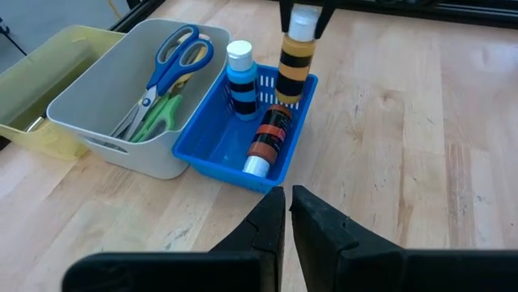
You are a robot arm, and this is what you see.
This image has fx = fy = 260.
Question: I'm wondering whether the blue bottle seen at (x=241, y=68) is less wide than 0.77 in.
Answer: Nope

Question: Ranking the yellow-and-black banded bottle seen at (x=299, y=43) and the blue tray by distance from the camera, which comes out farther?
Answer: blue tray

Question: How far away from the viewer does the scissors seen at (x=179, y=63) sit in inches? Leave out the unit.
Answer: 12.7

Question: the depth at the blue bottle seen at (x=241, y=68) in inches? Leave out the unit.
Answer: 11.1

